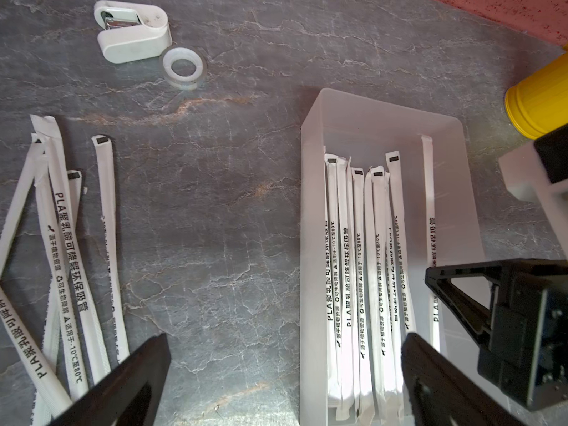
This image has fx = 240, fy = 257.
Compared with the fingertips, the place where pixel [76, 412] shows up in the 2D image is lower.
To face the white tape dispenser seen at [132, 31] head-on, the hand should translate 143 mm left and 127 mm up.
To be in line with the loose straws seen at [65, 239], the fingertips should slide 171 mm left.
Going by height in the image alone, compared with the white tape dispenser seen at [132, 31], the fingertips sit lower.
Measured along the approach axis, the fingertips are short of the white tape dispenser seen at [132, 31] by 213 mm.
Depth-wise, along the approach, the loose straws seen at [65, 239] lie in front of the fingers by 96 mm.
